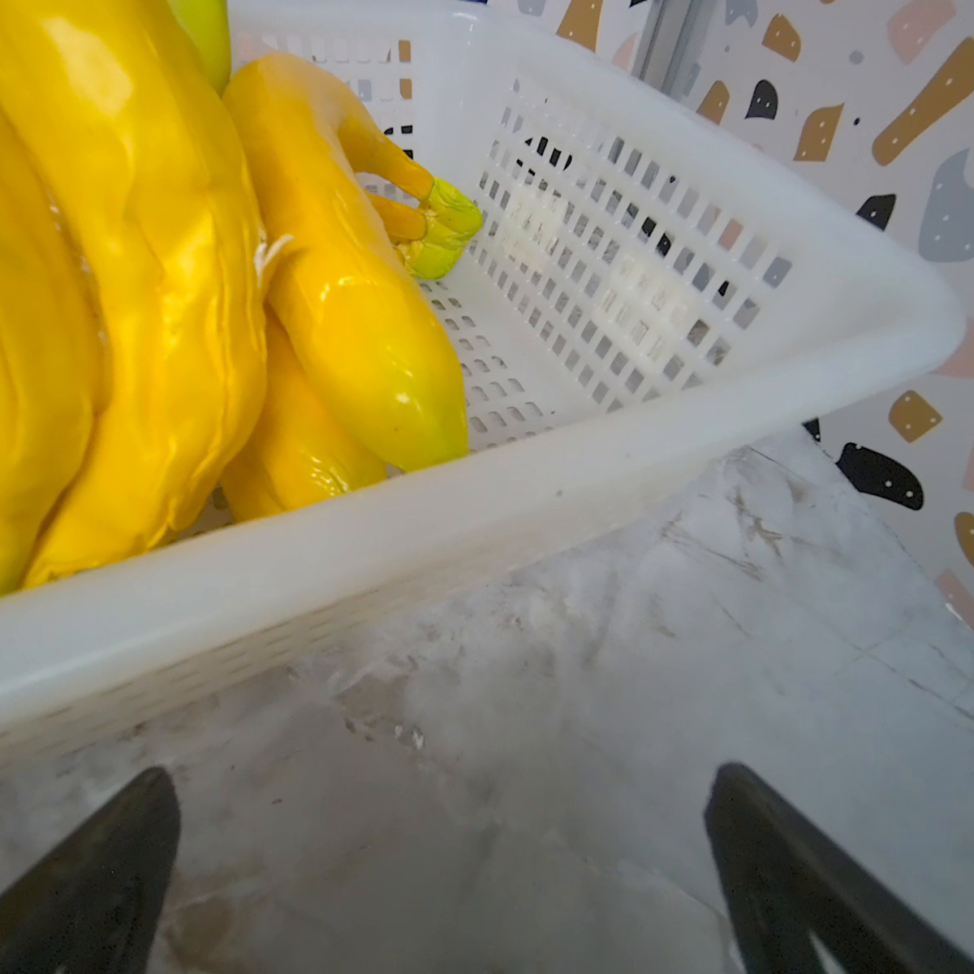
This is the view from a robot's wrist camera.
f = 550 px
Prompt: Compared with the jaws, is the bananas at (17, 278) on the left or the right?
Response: Easy: left.

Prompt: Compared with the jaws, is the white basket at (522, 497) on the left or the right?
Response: Easy: right.

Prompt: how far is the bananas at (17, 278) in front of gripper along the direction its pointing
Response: Around 2.8 cm to go.

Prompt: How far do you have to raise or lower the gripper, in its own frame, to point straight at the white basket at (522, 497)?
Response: Move 5.1 cm up.

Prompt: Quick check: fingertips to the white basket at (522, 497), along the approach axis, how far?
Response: 0.7 cm forward.

